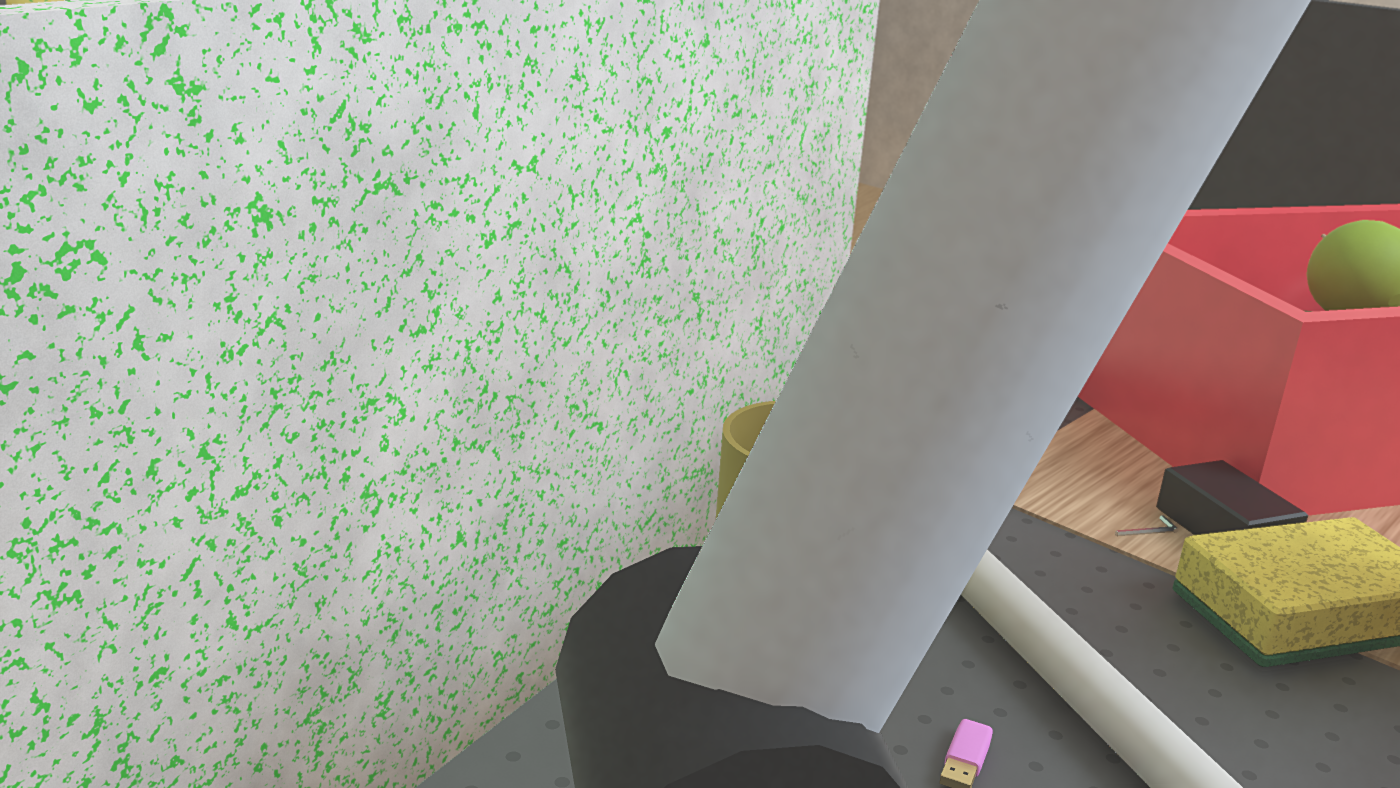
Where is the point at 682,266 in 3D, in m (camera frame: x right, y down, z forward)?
(-0.012, -0.091, 0.912)

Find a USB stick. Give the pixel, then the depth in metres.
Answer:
(966,754), 0.510 metres

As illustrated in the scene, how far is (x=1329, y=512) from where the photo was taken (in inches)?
28.81

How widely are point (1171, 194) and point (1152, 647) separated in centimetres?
43.0

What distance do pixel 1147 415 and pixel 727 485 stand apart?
373 mm

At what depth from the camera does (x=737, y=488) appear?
0.851 feet

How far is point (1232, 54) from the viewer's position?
0.694 ft

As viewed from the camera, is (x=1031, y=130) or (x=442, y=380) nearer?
(x=1031, y=130)

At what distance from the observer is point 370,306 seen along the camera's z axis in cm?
65.9

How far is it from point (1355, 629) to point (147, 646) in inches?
22.14

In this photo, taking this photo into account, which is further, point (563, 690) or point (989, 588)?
point (989, 588)

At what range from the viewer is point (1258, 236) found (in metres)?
0.873

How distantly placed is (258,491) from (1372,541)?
1.816ft

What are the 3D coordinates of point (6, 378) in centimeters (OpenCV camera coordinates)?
(-27.2, -0.6, 50.1)

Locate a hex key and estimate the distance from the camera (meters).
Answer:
(1150, 530), 0.695 meters

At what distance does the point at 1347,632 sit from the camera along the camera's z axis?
0.594 metres

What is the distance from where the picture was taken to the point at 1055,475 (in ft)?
2.473

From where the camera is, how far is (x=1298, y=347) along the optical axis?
67.3 centimetres
